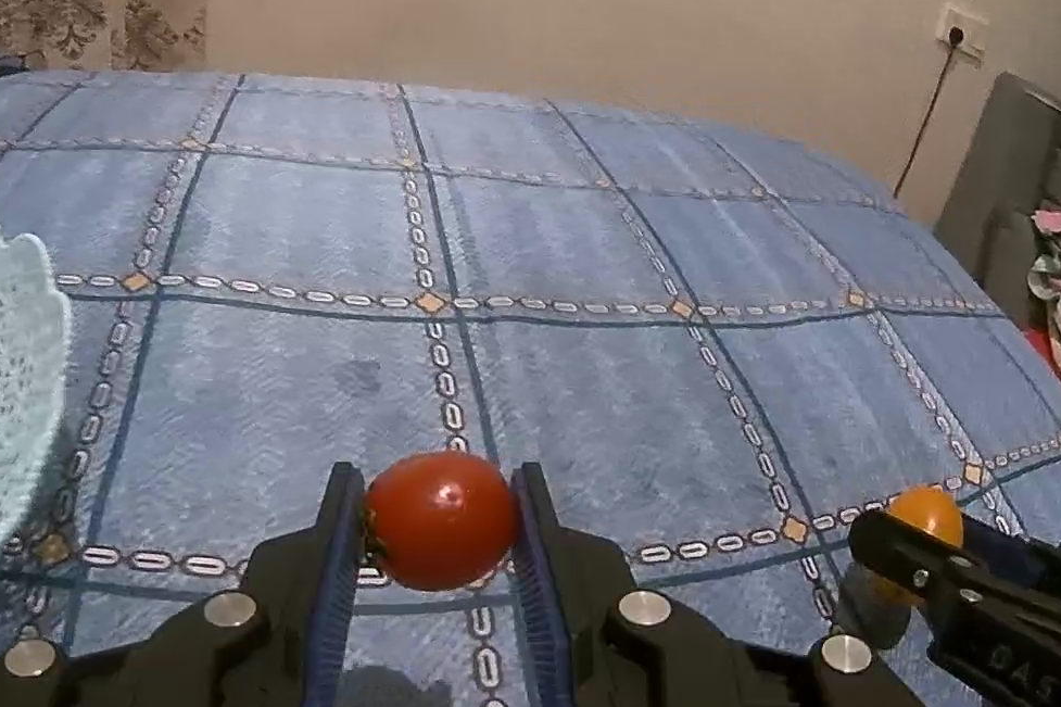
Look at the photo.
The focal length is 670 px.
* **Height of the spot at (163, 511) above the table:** 0.0 inches
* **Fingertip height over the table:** 2.6 inches
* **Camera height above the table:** 6.9 inches
